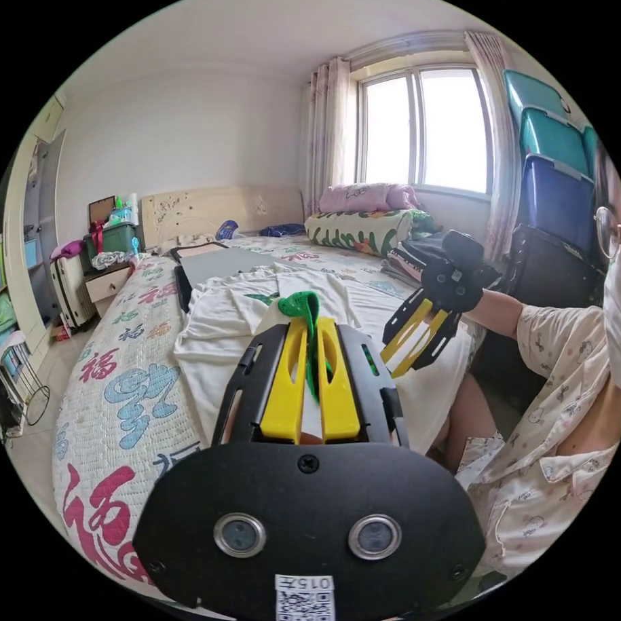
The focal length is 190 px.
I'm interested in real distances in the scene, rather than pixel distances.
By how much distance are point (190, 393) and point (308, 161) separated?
3049 millimetres

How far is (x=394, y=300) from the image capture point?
2.065 feet

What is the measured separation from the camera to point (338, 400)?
0.071 meters

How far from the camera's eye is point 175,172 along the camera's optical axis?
1.693 m

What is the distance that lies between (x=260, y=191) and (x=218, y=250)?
1512 mm

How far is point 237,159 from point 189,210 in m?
0.998

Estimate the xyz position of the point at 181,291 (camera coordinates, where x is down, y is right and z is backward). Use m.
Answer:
(-0.085, -0.561, -0.720)

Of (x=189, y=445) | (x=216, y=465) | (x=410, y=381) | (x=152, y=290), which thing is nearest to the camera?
(x=216, y=465)

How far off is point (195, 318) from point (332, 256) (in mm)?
1015

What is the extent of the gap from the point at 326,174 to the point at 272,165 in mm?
959

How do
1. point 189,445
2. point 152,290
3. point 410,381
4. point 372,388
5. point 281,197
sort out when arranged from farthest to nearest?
point 281,197
point 152,290
point 410,381
point 189,445
point 372,388

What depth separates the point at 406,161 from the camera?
1.664 m

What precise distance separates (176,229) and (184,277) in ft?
5.605

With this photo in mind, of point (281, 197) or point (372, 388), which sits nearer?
point (372, 388)

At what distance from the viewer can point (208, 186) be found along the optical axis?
80.20 inches

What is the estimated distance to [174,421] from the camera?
0.247 m

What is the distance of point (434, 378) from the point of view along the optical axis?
324 millimetres

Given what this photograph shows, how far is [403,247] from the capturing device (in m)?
0.900

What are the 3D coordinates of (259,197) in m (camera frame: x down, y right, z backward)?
(-1.699, -0.770, -2.521)

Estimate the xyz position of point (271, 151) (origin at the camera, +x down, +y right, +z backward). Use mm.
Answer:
(-2425, -612, -2274)

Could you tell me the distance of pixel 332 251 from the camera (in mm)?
1459

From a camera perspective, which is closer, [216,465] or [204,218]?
[216,465]
